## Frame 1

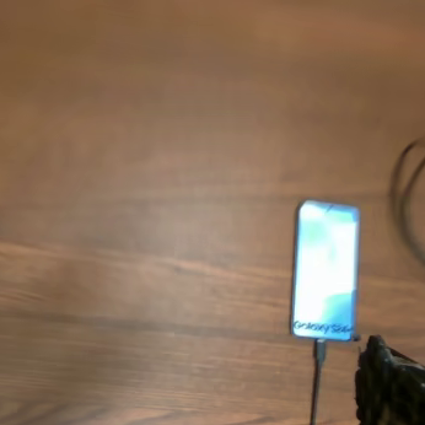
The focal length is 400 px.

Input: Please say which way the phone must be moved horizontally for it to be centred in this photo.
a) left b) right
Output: a
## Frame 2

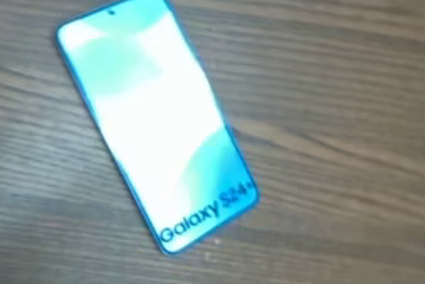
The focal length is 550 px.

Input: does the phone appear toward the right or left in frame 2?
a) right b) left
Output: b
